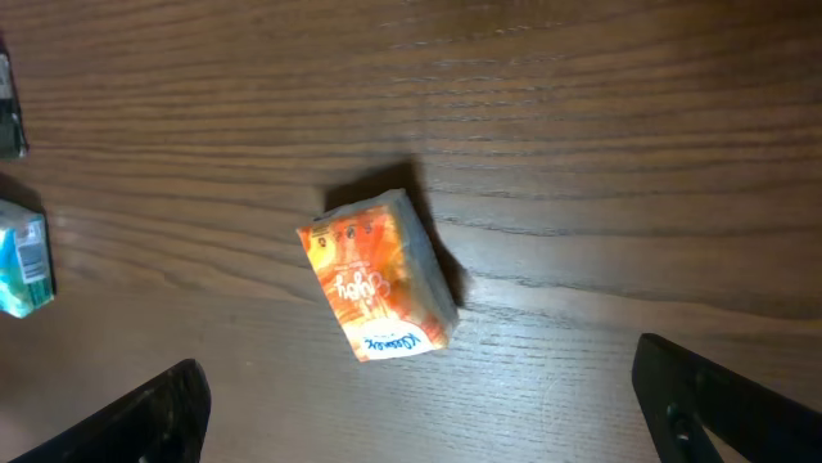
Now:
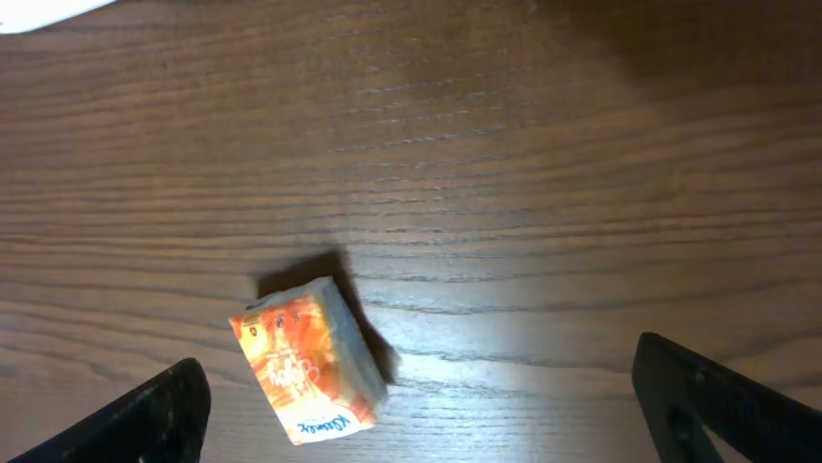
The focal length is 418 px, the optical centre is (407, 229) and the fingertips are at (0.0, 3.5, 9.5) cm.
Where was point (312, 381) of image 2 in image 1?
[382, 296]
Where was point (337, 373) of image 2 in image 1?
[408, 290]
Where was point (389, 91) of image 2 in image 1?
out of view
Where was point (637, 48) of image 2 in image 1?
out of view
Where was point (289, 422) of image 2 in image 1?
[356, 337]
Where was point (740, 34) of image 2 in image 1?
out of view
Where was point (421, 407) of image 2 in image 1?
[492, 333]
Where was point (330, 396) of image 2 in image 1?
[401, 313]
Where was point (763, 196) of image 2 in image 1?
out of view
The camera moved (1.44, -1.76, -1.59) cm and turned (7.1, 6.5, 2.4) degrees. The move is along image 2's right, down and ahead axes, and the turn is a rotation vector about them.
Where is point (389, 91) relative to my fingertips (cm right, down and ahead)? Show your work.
Match in image 1: out of view, so can't triangulate
Depth by eye: about 18.5 cm
Right of the camera = (x - centre x) * depth / focal length = (389 - 407) * 18.5 / 418 = -0.8 cm
Down from the camera = (y - centre y) * depth / focal length = (91 - 229) * 18.5 / 418 = -6.1 cm
From the fingertips = (right, down, depth) - fingertips = (-0.8, -6.1, 18.5) - (0.0, 3.5, 9.5) = (-0.8, -9.6, 9.0) cm
Between the fingers? no
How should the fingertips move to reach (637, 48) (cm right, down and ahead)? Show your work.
Match in image 1: out of view, so can't triangulate
Depth by eye: about 16.3 cm
Right of the camera = (x - centre x) * depth / focal length = (637 - 407) * 16.3 / 418 = 9.0 cm
Down from the camera = (y - centre y) * depth / focal length = (48 - 229) * 16.3 / 418 = -7.1 cm
From the fingertips = (right, down, depth) - fingertips = (9.0, -7.1, 16.3) - (0.0, 3.5, 9.5) = (9.0, -10.6, 6.8) cm
Between the fingers? no
